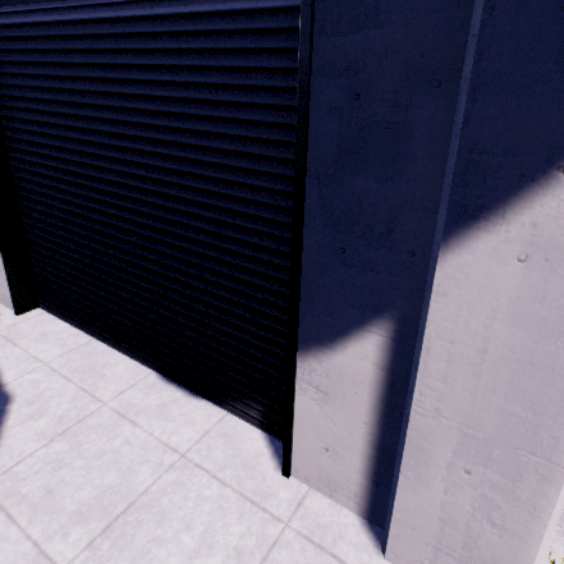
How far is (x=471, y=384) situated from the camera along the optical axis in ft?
8.35

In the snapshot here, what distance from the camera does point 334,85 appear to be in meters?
2.50

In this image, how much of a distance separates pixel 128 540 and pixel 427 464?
2524mm

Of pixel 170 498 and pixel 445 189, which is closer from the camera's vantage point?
pixel 445 189

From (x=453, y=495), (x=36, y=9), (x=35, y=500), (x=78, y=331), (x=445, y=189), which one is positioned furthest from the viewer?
(x=78, y=331)

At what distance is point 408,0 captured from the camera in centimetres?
208

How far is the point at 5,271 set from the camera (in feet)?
20.6

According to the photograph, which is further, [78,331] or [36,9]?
[78,331]

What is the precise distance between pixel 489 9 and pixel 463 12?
0.87 ft

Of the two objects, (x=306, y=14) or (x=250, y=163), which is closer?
(x=306, y=14)

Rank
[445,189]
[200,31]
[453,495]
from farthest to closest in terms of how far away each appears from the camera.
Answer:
1. [200,31]
2. [453,495]
3. [445,189]

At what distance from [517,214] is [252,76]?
2.23 meters

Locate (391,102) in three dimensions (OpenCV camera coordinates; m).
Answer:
(0.67, -1.09, 2.35)

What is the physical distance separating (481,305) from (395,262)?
62 centimetres

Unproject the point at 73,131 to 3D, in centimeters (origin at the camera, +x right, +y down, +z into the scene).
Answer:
(-243, -178, 468)

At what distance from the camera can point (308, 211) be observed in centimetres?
297

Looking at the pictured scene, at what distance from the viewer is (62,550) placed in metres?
3.61

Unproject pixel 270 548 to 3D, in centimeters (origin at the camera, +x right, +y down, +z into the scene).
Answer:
(-8, 215, 364)

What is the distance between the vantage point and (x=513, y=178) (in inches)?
77.7

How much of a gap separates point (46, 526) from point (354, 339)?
10.0ft

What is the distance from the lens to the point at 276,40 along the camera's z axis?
114 inches

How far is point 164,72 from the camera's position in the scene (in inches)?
142

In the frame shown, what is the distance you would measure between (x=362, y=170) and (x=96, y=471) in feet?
12.4
